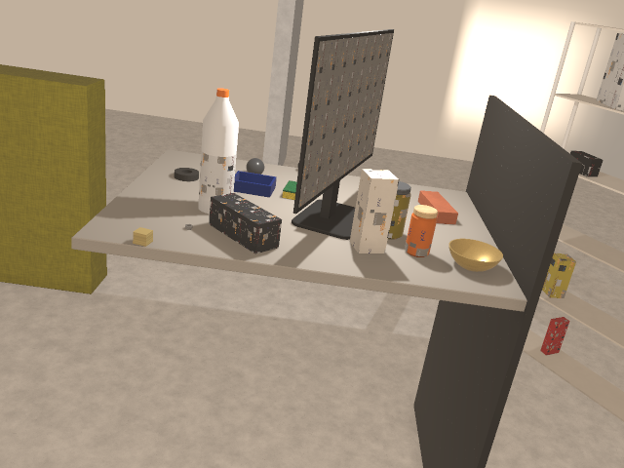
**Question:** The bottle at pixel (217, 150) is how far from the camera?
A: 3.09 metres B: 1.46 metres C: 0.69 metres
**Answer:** B

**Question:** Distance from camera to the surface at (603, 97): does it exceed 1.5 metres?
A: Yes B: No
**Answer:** A

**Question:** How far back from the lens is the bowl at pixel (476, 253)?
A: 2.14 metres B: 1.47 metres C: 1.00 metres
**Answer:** B

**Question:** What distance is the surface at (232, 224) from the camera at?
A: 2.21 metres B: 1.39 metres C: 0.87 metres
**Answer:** B

